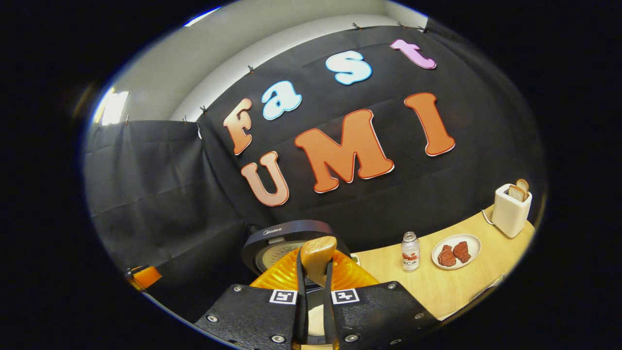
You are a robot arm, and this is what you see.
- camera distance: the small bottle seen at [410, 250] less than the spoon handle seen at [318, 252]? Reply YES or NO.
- NO
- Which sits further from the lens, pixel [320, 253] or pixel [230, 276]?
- Pixel [230, 276]
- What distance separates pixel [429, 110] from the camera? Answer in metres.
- 0.455m
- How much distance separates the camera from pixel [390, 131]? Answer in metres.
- 0.544m
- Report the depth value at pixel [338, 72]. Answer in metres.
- 0.550m
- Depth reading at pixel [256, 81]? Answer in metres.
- 0.713m
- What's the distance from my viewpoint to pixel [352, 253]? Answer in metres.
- 0.670m
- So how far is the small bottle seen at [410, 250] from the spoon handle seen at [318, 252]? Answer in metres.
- 0.424m
